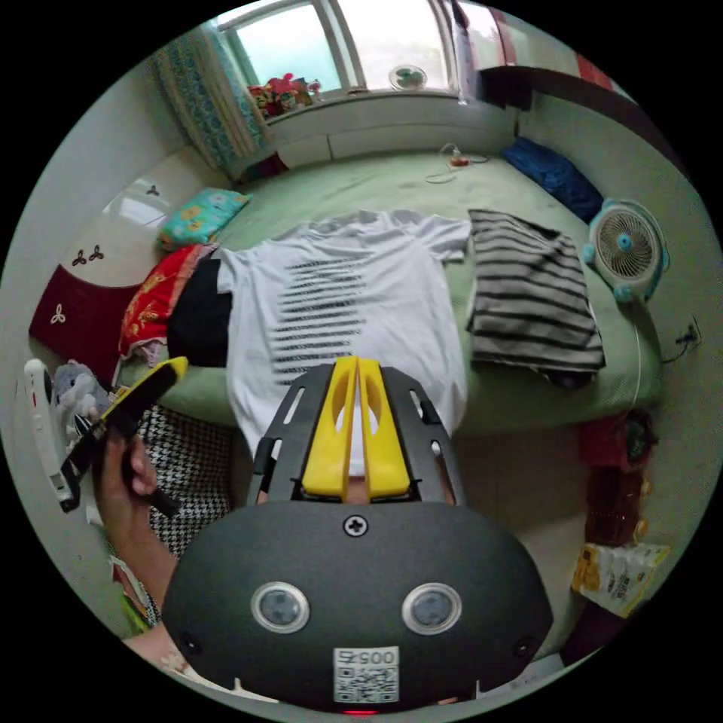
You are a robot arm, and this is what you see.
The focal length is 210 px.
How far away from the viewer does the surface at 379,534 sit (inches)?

1.7 inches

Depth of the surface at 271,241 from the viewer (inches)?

23.1 inches

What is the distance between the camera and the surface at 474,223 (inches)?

13.7 inches

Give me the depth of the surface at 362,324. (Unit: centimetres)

41.8 centimetres

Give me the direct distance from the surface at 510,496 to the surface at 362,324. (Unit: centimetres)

81.5 centimetres

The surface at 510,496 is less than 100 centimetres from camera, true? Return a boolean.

true

